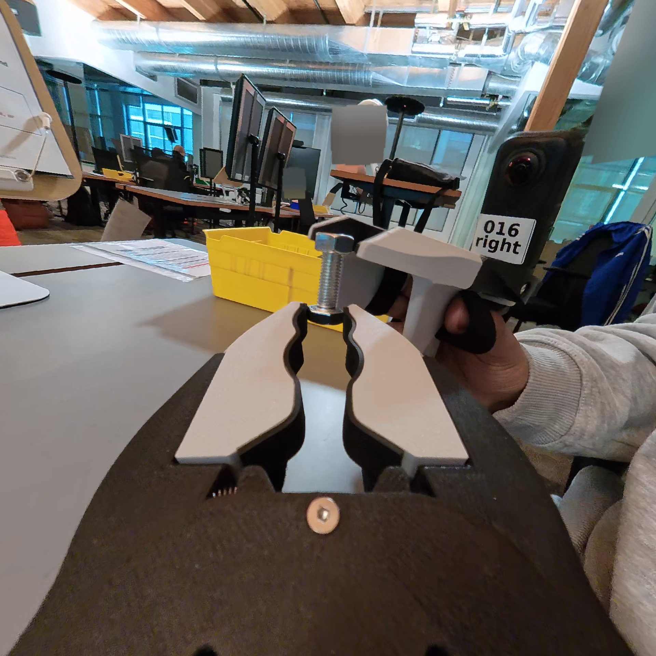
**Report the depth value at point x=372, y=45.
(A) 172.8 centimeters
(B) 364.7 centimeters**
(B) 364.7 centimeters

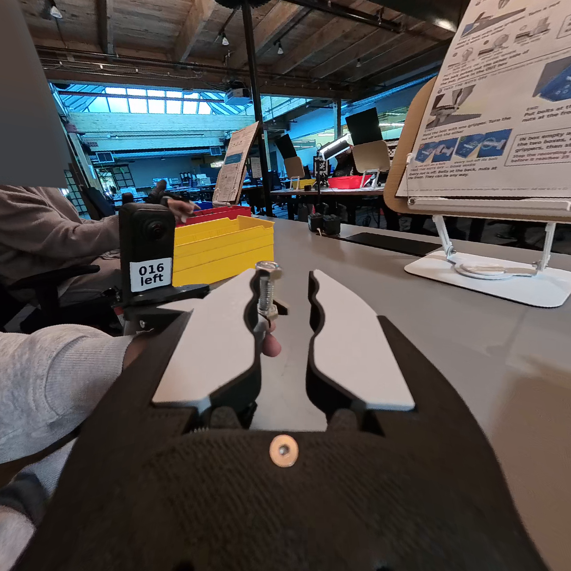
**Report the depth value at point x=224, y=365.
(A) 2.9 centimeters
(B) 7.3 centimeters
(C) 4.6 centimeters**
(B) 7.3 centimeters

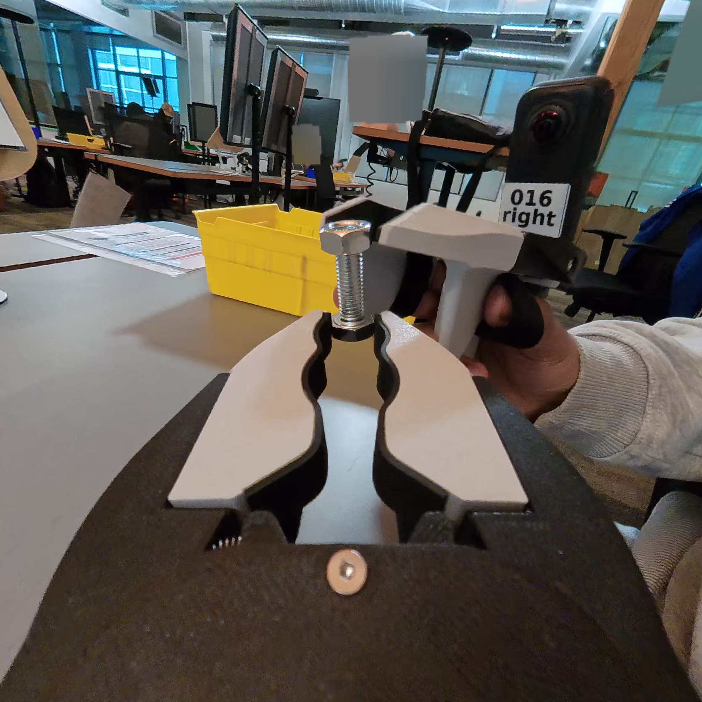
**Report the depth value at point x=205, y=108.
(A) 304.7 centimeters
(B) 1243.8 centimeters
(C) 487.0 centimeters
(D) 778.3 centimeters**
(A) 304.7 centimeters

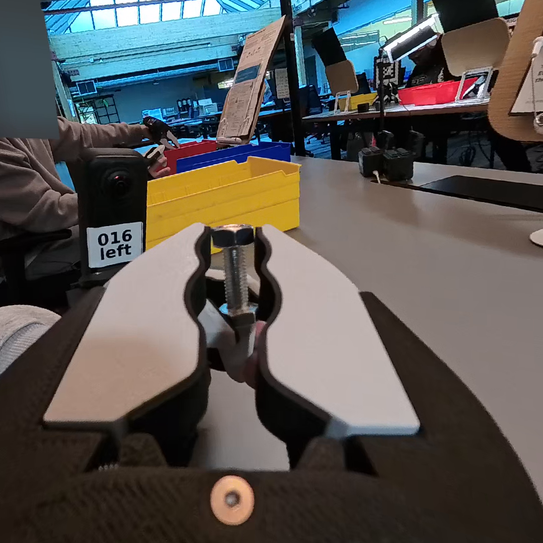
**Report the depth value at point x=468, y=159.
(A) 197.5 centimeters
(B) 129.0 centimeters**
(A) 197.5 centimeters

